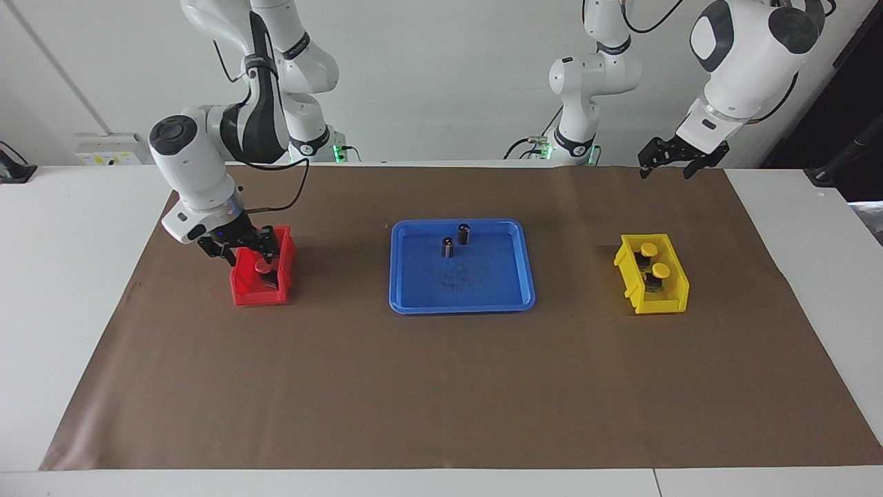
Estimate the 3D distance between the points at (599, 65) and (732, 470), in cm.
95.5
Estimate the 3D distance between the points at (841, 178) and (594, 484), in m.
1.195
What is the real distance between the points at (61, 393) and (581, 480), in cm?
102.9
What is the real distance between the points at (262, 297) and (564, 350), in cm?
67.8
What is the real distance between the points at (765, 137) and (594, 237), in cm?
156.5
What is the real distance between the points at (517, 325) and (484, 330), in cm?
7.7
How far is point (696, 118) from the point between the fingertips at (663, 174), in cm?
21.0
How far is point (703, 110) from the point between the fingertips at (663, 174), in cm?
21.0
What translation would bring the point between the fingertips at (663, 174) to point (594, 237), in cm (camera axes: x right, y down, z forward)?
-6.0, 12.1, 23.2
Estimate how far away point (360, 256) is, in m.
1.057
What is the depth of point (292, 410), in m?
0.839
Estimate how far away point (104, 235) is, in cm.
107.6
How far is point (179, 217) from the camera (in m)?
0.712
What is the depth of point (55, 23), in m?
1.471
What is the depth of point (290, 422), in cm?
82.5
